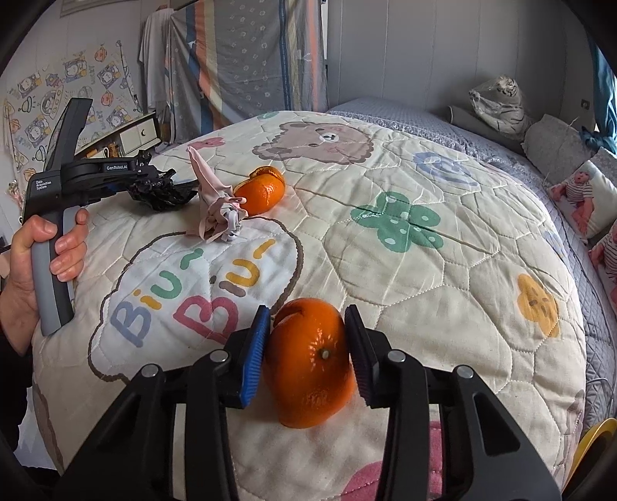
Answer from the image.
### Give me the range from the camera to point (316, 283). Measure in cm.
roughly 16.5 centimetres

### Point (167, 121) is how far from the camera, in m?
roughly 2.027 metres

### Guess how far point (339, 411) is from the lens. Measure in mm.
roughly 100 millimetres

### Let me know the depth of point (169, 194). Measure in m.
roughly 0.226 metres

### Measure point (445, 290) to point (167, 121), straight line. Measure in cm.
roughly 292.3 centimetres

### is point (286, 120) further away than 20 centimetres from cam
yep

